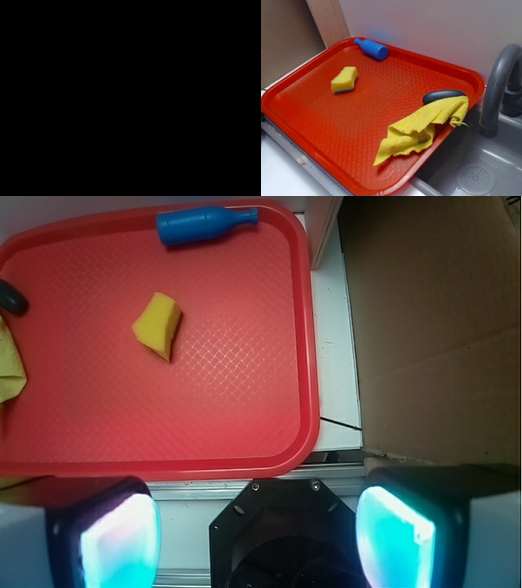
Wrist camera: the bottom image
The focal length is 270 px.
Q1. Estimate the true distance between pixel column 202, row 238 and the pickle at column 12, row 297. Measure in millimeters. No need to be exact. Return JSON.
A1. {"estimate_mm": 239}

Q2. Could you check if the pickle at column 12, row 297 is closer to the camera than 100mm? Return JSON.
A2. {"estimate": false}

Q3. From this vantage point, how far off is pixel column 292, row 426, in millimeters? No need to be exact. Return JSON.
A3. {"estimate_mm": 296}

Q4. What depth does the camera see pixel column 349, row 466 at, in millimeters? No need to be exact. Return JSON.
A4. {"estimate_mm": 294}

